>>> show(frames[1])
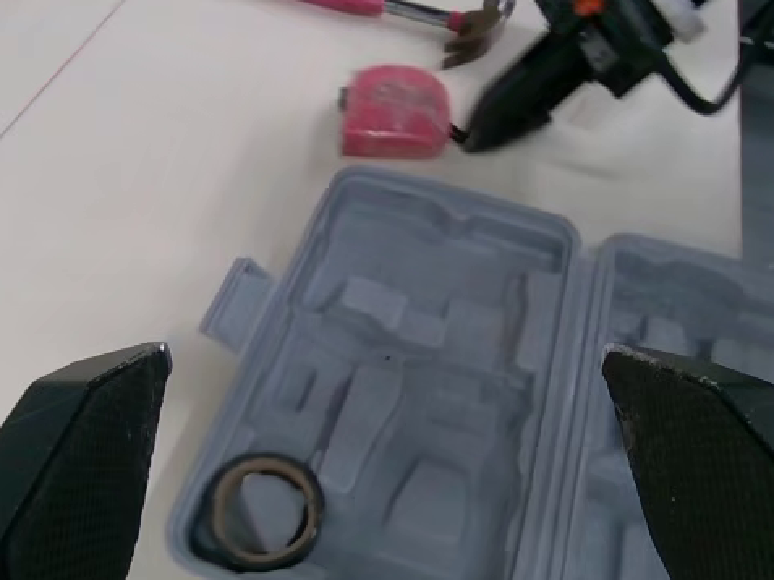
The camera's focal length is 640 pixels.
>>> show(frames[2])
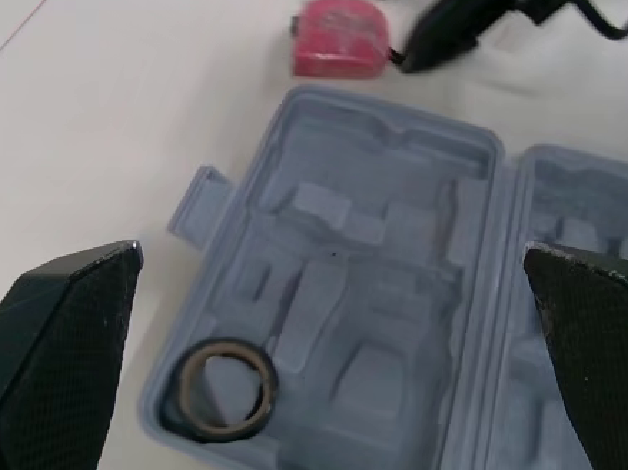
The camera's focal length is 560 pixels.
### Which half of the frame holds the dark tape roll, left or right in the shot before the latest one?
left

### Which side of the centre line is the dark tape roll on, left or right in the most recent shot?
left

